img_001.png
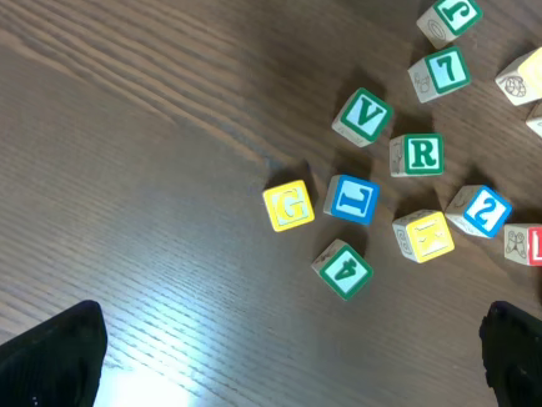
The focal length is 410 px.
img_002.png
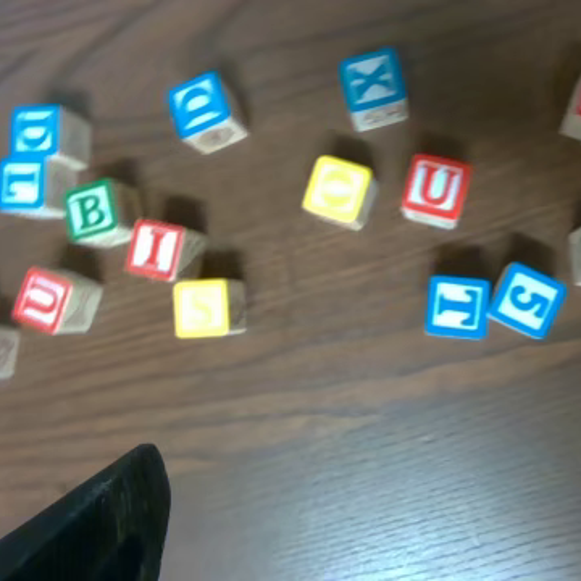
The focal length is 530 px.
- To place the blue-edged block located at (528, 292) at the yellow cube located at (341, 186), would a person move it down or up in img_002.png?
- up
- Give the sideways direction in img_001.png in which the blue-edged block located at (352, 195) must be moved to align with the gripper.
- left
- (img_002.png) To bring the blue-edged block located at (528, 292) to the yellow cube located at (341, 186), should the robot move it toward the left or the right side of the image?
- left
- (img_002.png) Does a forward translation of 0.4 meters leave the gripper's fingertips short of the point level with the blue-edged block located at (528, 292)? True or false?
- false
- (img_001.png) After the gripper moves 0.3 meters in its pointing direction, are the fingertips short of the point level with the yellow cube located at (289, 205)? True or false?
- false
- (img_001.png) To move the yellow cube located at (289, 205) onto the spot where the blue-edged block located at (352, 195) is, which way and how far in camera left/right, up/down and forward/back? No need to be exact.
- right 0.05 meters, up 0.01 meters, forward 0.00 meters
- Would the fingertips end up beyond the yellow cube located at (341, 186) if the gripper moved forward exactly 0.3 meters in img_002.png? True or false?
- true
